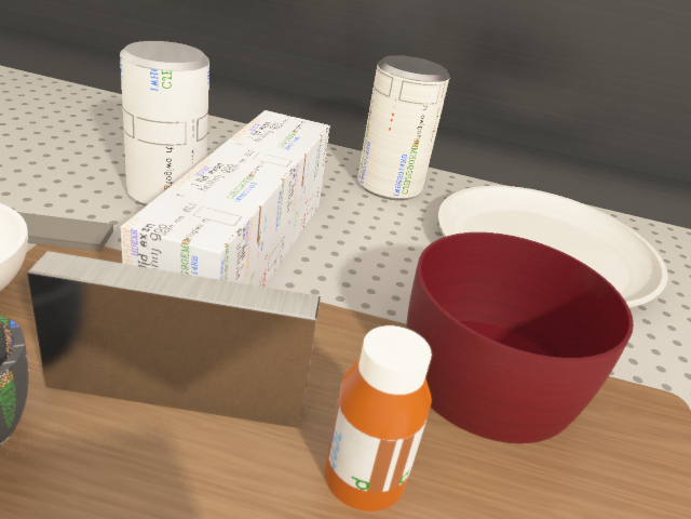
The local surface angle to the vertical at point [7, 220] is 8 degrees.
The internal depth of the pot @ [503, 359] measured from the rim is 68 millimetres.
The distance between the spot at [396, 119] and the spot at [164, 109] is 200 millimetres.
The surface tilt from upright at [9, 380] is 1 degree.
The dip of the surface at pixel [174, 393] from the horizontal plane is 90 degrees.
